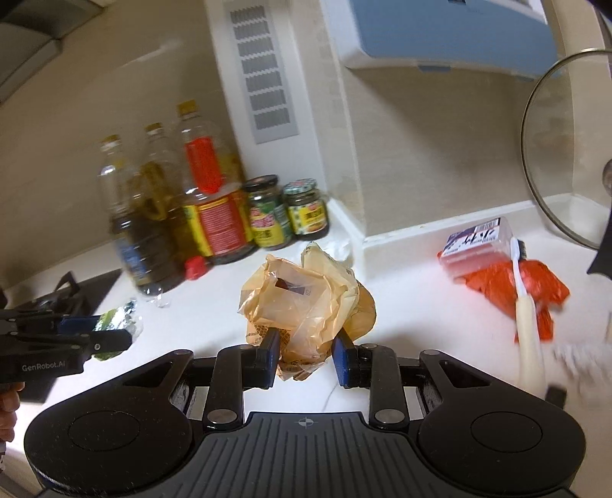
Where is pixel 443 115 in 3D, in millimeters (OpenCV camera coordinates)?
(173, -180, 280)

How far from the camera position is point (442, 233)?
13.33 inches

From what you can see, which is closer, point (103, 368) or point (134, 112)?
point (103, 368)

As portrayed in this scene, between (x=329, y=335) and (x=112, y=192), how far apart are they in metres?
0.442

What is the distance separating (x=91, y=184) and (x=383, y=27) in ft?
2.441

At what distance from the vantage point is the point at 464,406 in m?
0.056

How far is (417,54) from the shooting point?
18.6 cm

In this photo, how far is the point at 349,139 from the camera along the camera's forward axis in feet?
0.975

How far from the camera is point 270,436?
0.168 ft

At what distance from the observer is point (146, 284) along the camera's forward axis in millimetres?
441

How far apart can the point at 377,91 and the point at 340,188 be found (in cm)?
17.0

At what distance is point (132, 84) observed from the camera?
0.485 m

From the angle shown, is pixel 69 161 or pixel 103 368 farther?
pixel 69 161

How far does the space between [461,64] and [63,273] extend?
989mm

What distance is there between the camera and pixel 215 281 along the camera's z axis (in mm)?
453

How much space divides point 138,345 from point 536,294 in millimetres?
474

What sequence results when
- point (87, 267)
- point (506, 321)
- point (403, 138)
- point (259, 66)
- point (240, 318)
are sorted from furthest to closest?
point (87, 267) → point (259, 66) → point (240, 318) → point (403, 138) → point (506, 321)

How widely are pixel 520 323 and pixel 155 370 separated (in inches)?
10.37

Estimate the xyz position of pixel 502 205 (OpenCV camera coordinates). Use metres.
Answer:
(0.305, -0.088, 0.346)

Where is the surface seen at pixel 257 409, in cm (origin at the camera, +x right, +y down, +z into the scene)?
(-3.9, 12.8, 22.6)

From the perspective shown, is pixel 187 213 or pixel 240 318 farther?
pixel 187 213

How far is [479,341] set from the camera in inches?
9.12

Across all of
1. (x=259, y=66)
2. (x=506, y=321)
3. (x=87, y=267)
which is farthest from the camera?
(x=87, y=267)
